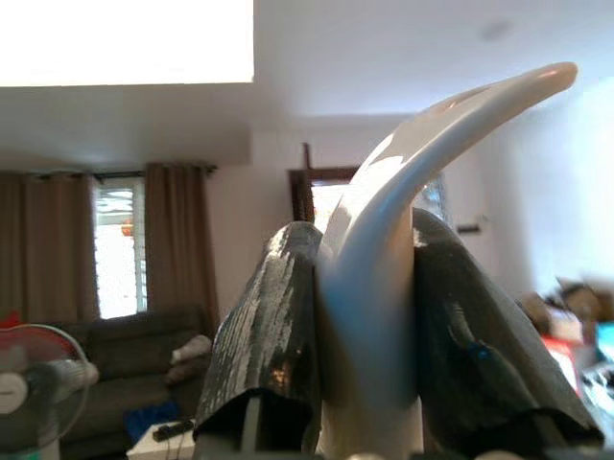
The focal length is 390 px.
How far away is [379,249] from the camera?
2.45 inches

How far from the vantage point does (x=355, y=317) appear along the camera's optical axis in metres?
0.066

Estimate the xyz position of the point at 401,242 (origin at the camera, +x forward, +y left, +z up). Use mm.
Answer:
(64, -15, -3)

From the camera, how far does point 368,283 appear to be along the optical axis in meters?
0.064

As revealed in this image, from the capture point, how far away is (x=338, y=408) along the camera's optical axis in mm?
74

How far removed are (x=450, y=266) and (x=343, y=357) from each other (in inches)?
0.97

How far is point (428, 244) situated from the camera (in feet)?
0.232

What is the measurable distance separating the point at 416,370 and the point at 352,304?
1.6 centimetres

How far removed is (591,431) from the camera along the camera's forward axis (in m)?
0.069

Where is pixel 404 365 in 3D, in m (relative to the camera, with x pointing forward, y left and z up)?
(0.068, -0.017, -0.025)

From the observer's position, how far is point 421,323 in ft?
0.216

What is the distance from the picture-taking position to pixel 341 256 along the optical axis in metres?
0.064

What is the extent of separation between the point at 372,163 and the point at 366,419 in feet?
0.157

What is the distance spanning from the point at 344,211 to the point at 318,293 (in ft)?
0.050

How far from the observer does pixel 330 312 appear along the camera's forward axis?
6.7 centimetres

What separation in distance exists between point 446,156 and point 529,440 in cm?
5.3

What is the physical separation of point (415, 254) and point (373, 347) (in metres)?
0.018

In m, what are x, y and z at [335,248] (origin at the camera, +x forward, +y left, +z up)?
(0.066, -0.005, -0.004)
